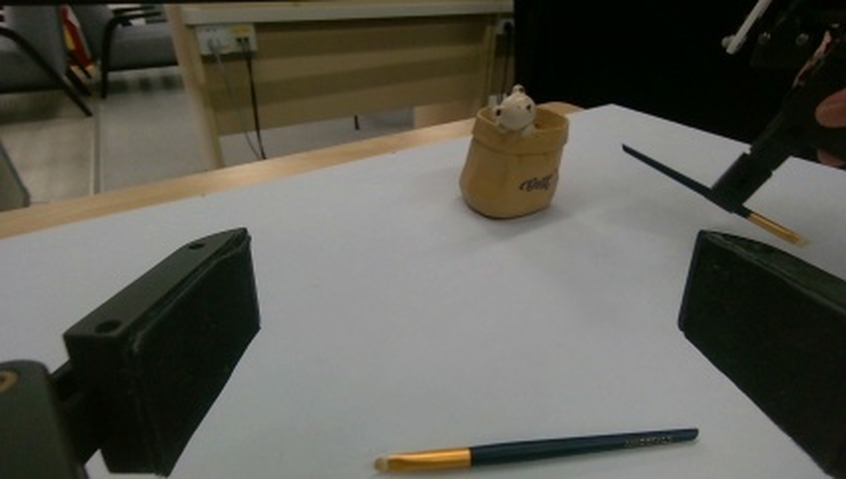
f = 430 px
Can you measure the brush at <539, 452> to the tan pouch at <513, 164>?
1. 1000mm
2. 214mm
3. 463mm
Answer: 2
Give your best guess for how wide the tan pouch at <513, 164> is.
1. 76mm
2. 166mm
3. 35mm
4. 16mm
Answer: 1
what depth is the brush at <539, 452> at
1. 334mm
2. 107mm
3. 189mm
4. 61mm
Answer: 3
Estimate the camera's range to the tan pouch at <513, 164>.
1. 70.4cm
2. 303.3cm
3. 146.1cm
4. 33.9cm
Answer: 4
